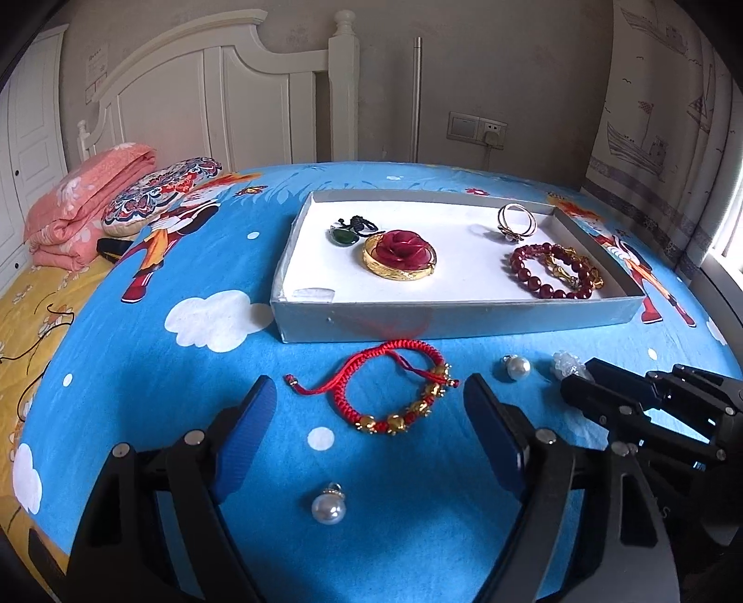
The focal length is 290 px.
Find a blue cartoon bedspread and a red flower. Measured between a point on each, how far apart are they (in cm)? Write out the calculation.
Blue cartoon bedspread: at (168, 344), depth ~ 16.0 cm
Red flower: at (400, 250), depth ~ 20.8 cm
Difference across the image ~ 17.4 cm
Depth difference = 20.8 - 16.0 = 4.8 cm
Straight-line distance = sqrt(difference across the image**2 + depth difference**2) = sqrt(17.4**2 + 4.8**2) = 18.0 cm
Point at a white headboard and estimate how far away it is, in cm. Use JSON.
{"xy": [202, 88], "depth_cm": 62.4}
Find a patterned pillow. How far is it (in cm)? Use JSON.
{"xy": [158, 191], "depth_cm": 48.2}
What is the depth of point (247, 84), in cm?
62.3
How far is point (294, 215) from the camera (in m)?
0.300
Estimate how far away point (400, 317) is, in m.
0.153
